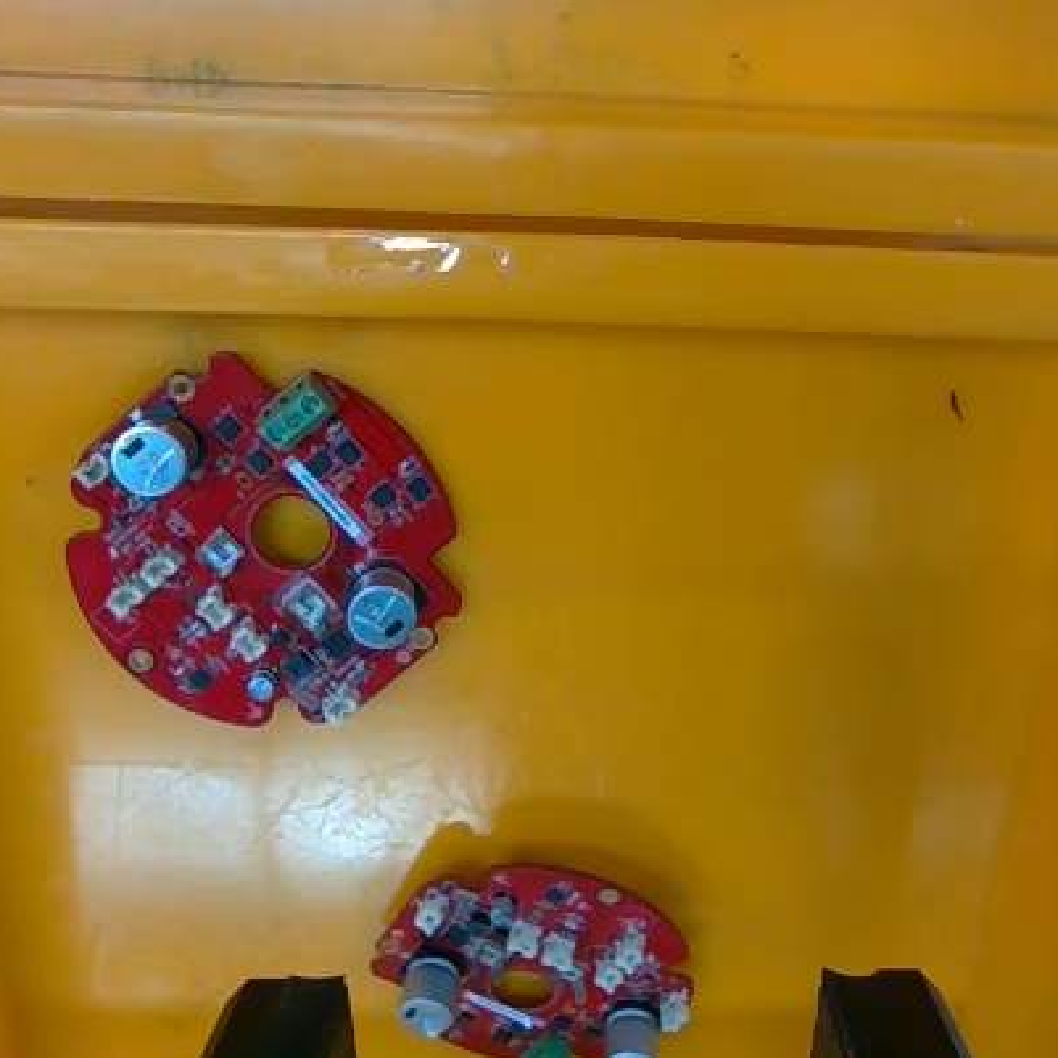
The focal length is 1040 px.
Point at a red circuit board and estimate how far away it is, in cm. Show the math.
Location: (391, 499)
Edge pixels: (128, 414), (393, 679)
Span in pixels = √((393 − 128)² + (679 − 414)²) = 375 px
True span ≈ 9.1 cm
Depth = focal length × true span ÷ span in pixels = 1040 × 9.1 ÷ 375 = 25.2 cm
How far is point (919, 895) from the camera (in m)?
0.317
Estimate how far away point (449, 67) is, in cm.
22.6
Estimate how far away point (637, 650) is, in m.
0.281
